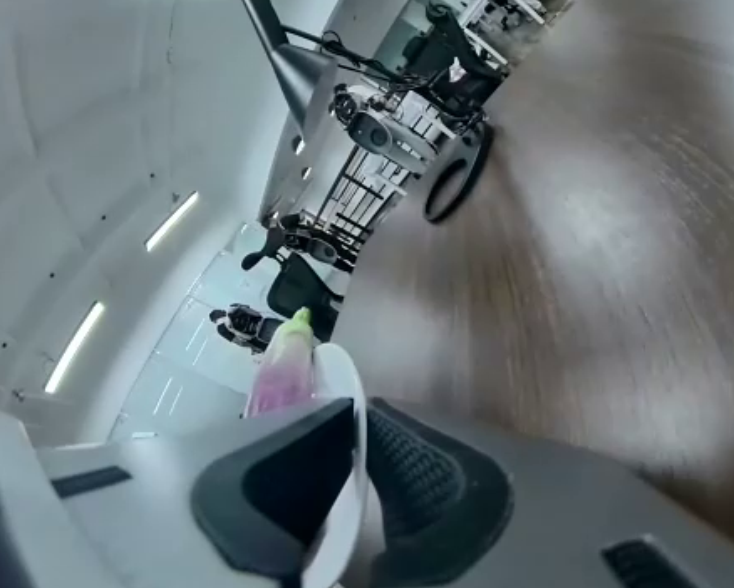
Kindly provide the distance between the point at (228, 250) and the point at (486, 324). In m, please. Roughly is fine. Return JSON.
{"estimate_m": 5.0}

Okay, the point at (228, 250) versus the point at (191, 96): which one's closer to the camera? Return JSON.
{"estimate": "point at (191, 96)"}

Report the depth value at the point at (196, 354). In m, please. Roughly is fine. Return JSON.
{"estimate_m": 3.6}

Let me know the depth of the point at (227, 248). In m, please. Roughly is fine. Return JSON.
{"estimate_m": 4.3}

